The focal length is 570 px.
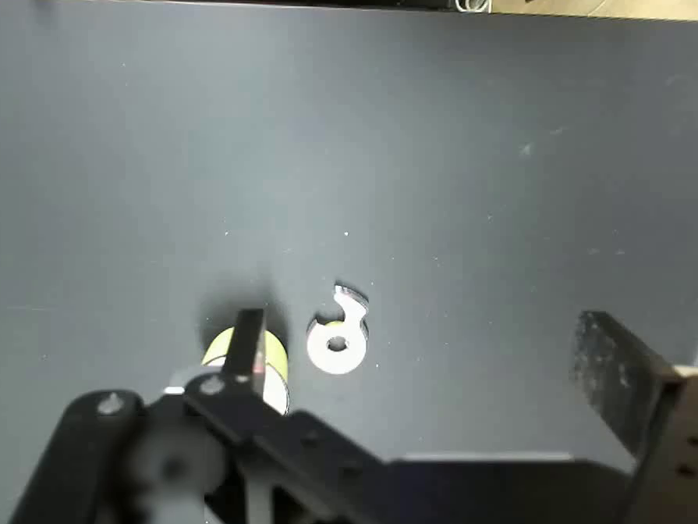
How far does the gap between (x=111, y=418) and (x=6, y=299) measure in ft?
1.866

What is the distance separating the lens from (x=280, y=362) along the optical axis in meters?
0.568

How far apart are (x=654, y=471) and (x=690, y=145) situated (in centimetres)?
58.7

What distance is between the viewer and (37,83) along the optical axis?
20.44 inches

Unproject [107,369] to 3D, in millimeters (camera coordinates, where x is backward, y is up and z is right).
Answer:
(-604, -116, -262)

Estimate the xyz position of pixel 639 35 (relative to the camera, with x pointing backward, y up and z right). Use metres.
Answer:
(-0.546, 0.209, 0.266)

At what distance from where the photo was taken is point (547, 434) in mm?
662

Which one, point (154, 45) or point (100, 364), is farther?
point (100, 364)

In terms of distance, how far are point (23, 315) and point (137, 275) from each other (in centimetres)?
13.0

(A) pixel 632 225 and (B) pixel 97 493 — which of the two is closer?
(B) pixel 97 493

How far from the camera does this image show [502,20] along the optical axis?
0.533m

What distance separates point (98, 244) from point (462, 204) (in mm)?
369

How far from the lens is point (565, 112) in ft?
1.840

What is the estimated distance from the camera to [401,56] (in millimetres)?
536

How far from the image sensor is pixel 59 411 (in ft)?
2.015

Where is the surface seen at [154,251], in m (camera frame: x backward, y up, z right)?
(-0.572, 0.010, -0.199)

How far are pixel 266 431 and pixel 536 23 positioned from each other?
1.770 feet

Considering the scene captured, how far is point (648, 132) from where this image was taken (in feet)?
1.877

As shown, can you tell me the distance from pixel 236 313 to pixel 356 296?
0.128 metres

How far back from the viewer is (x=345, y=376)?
0.624m

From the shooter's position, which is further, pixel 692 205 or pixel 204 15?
pixel 692 205

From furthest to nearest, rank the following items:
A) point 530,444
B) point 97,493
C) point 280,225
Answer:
1. point 530,444
2. point 280,225
3. point 97,493

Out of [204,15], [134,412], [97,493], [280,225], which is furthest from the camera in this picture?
[280,225]
